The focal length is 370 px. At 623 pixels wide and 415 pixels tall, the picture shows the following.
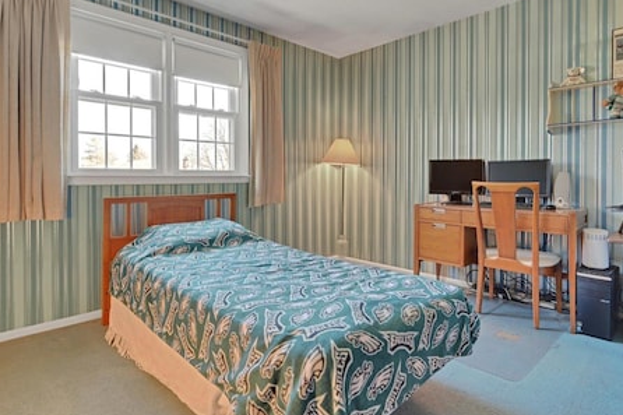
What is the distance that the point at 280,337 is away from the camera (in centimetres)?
137

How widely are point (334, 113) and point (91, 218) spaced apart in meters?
3.02

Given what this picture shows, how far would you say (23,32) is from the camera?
2281mm

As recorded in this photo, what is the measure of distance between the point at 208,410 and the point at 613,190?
3.28 m

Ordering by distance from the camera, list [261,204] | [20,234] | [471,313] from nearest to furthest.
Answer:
[471,313], [20,234], [261,204]

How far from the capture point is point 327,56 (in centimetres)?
452

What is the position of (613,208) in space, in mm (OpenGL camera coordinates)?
(2199, 3, -2848)

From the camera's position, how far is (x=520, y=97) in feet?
11.2

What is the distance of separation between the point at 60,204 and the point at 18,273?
53 centimetres

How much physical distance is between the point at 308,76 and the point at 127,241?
2.74m

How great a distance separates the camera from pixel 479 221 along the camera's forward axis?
307 centimetres

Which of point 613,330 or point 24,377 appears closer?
point 24,377

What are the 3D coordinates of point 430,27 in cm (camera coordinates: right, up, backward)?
(123, 189, -383)

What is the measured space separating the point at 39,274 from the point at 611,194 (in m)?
4.32

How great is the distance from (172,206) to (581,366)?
9.84ft

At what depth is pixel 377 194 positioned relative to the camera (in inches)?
175

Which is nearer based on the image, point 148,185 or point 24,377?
point 24,377

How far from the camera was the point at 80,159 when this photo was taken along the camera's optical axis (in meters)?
2.70

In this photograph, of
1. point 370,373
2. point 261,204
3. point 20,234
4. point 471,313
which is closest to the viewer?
point 370,373

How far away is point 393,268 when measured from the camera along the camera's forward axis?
4.31 metres

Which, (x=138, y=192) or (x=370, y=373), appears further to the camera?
(x=138, y=192)

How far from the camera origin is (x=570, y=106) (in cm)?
318

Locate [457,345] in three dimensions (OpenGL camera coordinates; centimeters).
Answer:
(68, -64, -183)
